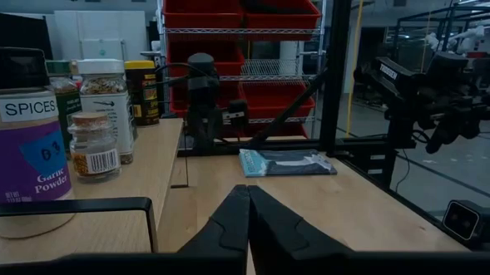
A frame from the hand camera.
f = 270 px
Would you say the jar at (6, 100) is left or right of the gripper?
Left, I think.
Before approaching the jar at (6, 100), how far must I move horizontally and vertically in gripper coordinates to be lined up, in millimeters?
Move 127 mm to the left and 33 mm up.
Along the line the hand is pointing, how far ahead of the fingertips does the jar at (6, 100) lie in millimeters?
46 mm in the pointing direction.
